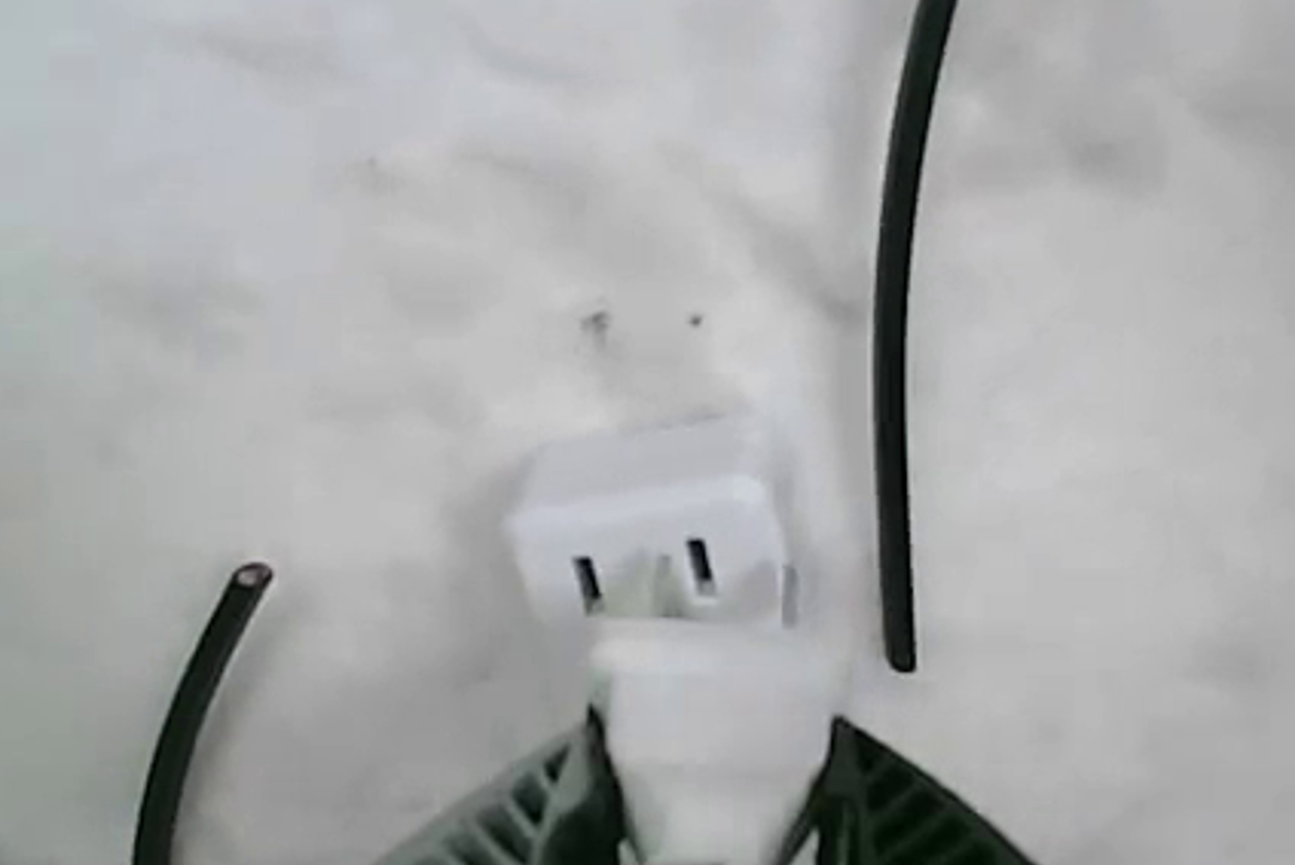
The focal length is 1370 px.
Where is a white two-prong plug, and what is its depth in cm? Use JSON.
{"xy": [694, 707], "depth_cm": 12.5}
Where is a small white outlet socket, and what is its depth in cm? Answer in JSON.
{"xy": [649, 530], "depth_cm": 16.0}
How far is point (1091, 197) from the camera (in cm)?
16.0
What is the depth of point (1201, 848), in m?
0.193
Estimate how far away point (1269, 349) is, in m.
0.167
